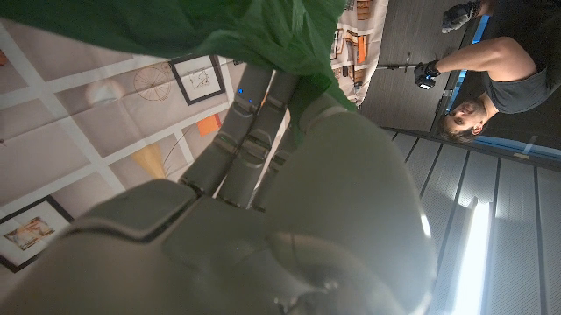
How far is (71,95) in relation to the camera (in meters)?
0.33

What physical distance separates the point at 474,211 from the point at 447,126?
1.737ft

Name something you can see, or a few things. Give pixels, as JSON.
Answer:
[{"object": "person", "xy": [524, 89]}]

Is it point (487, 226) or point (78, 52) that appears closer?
point (78, 52)

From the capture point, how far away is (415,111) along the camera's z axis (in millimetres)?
1824

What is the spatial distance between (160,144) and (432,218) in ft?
5.12

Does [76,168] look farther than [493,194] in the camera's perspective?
No

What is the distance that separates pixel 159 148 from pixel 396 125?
2.12m

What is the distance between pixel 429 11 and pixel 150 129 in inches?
76.01

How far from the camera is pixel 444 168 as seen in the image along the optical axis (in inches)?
62.64

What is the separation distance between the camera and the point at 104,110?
0.37 metres

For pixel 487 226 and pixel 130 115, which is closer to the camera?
pixel 130 115

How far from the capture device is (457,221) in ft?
4.08

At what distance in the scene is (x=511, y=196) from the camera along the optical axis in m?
1.32

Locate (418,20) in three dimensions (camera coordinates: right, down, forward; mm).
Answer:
(1017, -1005, 1471)

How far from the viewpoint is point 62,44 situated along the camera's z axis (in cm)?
30.7

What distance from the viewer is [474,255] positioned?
103.2cm

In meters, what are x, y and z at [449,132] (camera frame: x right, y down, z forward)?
(0.922, -0.164, 1.086)
